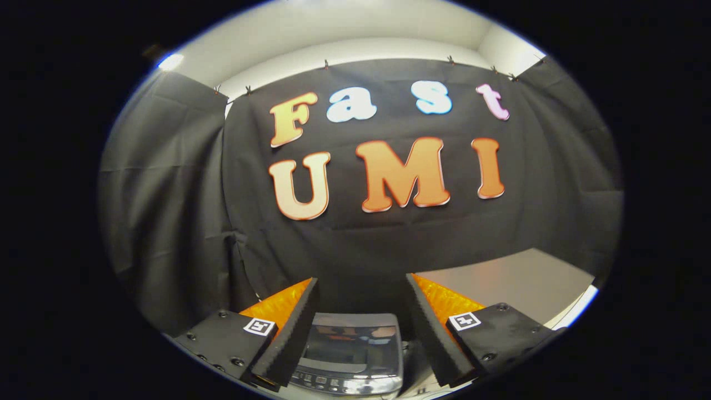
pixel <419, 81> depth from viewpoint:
27.9 inches
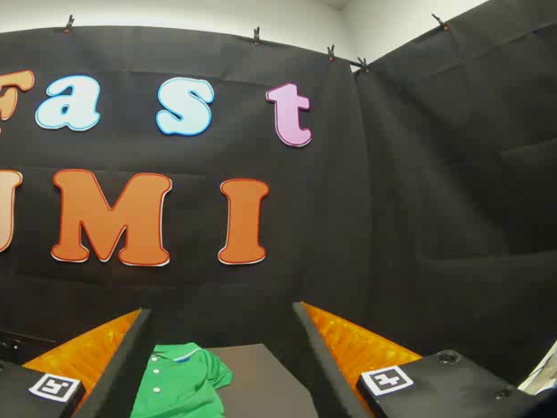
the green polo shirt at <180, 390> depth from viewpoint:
14.9 inches
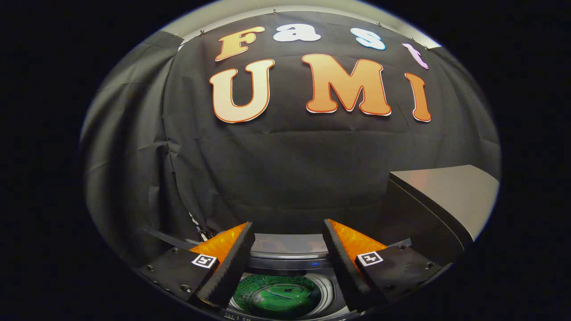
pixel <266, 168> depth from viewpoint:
23.0 inches
